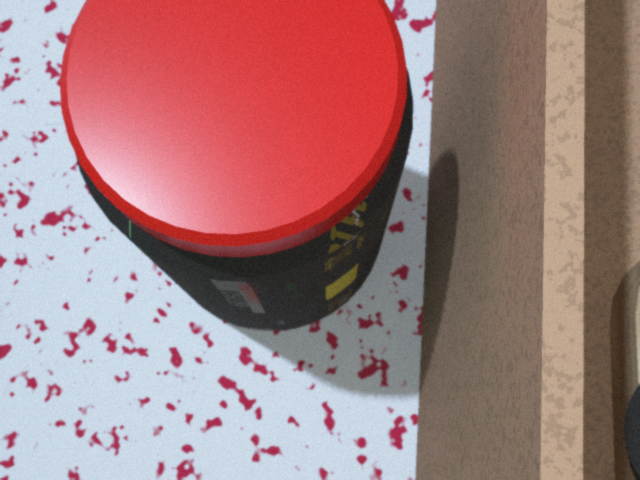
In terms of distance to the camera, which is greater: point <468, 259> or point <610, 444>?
point <610, 444>
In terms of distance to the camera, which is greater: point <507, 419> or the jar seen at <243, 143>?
jar seen at <243, 143>
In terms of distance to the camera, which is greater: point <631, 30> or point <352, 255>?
point <631, 30>
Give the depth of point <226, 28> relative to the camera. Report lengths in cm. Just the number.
17.4
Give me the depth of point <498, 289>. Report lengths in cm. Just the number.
15.8
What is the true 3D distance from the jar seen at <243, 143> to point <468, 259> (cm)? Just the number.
6.2
